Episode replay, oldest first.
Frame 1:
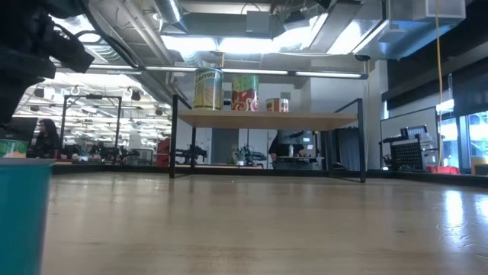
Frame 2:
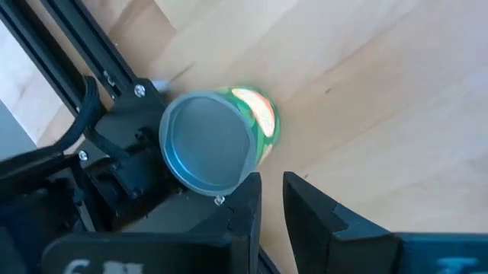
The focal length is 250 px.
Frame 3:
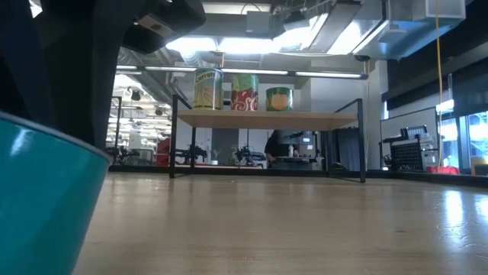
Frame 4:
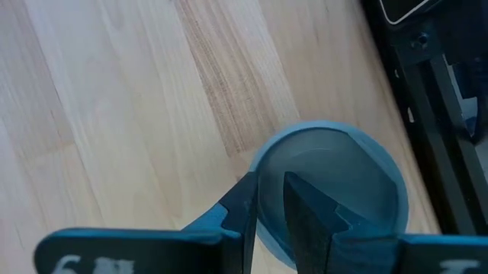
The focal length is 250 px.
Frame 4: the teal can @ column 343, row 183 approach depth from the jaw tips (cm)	2.0
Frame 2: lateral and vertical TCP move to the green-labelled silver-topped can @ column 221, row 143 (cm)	left by 2.6 and up by 0.0
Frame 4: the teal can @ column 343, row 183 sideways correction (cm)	right by 4.2
